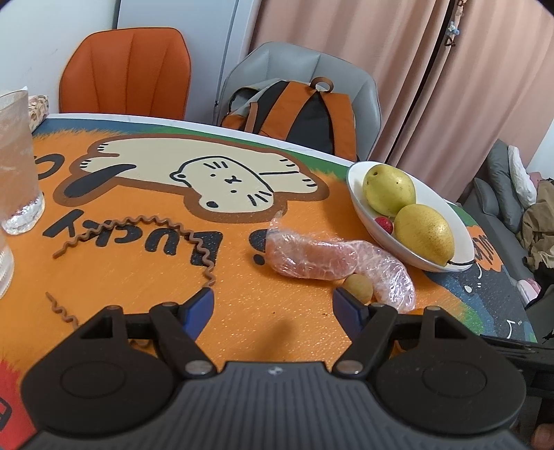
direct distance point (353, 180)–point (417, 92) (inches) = 54.4
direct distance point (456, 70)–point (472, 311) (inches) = 60.9
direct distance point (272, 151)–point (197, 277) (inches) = 9.8
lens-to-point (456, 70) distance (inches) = 39.8
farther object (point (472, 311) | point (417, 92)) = point (417, 92)
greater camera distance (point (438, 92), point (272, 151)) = point (438, 92)
